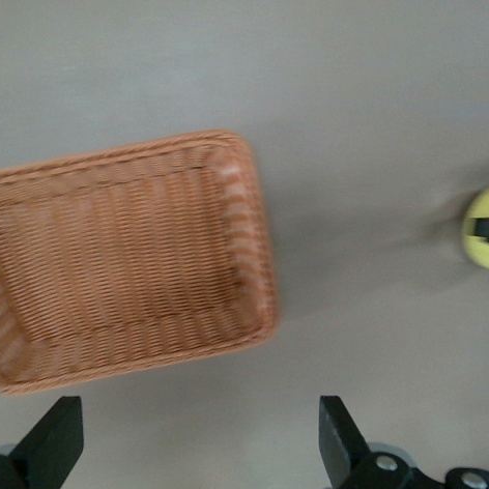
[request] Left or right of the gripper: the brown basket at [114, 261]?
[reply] Left, that's it.
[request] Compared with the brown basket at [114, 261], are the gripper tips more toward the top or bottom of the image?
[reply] The gripper tips are closer to the bottom edge than the brown basket at [114, 261].
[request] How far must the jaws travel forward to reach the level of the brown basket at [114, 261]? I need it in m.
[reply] 0.318 m along the approach axis.
